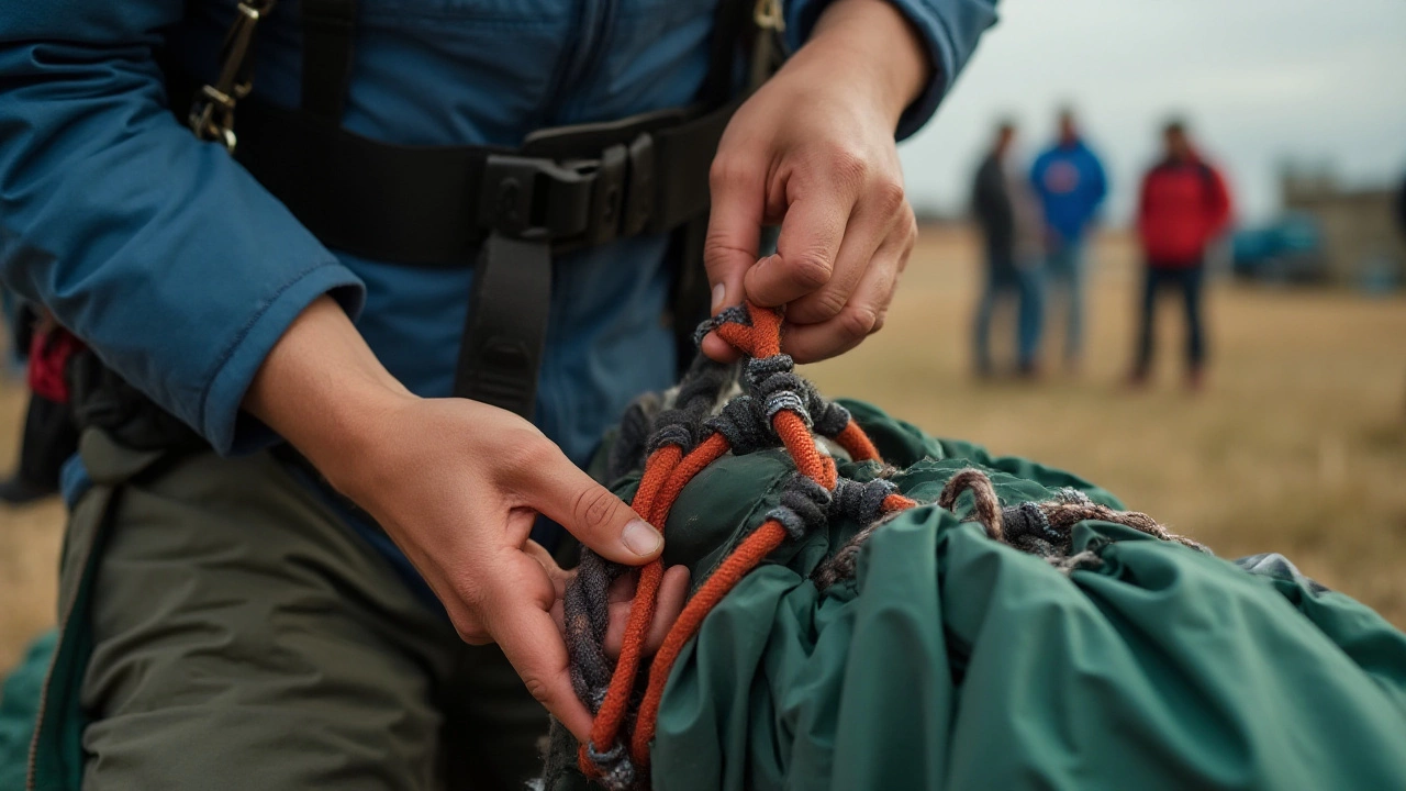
Distance of the black buckle at x=570, y=196 from the lens?
Answer:
83.8 cm.
How far does the camera sit from the orange cord at x=729, y=571?
Answer:
63.4 cm.
Tell me how far into the scene the jacket cuff at x=259, y=346 sits, measured from the camera.
Answer:
74.2 cm.
Estimate how far from the lens pixel x=603, y=582 is.
Answer:
67.4 cm.
pixel x=1071, y=624 further from lens than pixel x=152, y=264
True or false?
Answer:
False.
I'd like the distance from the camera to pixel x=591, y=516.
Answer:
66.6 cm.
